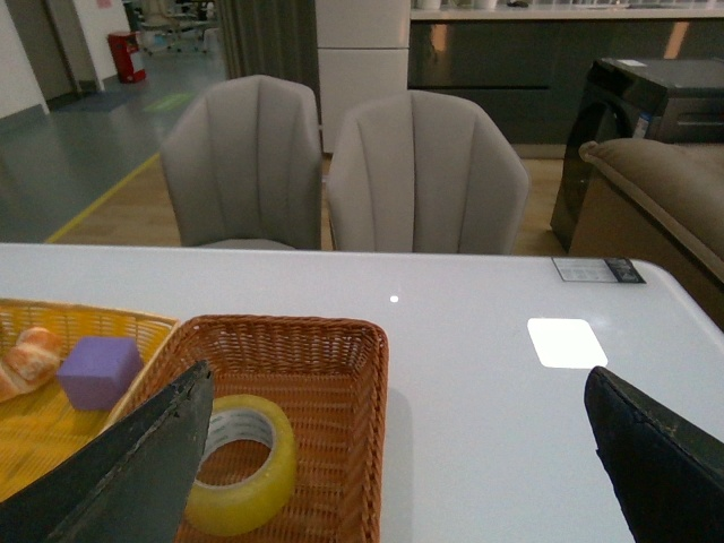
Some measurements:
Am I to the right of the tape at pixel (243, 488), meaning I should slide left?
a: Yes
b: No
a
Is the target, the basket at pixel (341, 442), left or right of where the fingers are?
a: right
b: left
b
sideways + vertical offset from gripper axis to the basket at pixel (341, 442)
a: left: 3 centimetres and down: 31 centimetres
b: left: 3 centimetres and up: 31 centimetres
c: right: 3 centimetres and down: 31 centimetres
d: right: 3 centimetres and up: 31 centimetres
a
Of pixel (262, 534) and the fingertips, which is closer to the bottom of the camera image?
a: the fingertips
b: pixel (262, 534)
b
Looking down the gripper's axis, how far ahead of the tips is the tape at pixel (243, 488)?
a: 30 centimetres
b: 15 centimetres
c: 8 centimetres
b
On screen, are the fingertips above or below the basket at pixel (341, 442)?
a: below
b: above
b
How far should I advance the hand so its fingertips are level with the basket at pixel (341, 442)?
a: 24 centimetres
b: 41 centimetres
a
